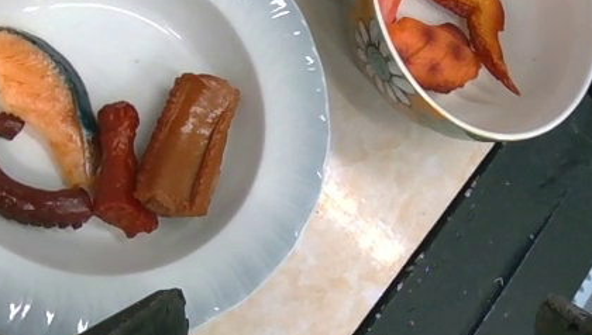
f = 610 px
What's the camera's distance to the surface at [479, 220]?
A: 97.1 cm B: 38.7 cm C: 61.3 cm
B: 38.7 cm
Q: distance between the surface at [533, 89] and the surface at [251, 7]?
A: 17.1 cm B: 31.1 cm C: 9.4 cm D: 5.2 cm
A: 17.1 cm
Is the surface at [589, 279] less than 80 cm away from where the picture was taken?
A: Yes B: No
A: Yes
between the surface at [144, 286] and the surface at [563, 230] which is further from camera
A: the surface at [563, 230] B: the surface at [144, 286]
A: the surface at [563, 230]
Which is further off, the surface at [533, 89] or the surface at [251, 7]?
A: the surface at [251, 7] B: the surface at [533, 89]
B: the surface at [533, 89]
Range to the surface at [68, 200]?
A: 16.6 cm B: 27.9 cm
B: 27.9 cm
